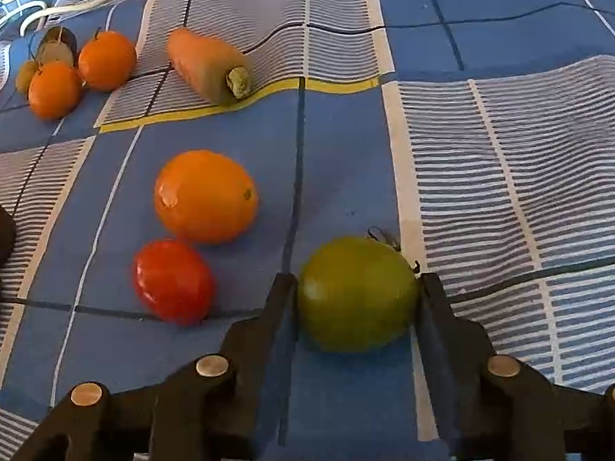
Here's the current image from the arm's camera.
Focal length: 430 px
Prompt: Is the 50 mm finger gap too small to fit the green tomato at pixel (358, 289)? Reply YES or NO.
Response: NO

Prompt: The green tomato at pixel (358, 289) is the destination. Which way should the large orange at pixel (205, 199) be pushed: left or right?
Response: right

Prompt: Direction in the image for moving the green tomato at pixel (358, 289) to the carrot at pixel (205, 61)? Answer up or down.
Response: up

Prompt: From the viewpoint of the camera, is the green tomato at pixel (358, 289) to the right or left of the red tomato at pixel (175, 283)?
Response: right

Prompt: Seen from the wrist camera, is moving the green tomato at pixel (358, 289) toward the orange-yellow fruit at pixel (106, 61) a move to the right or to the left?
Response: left

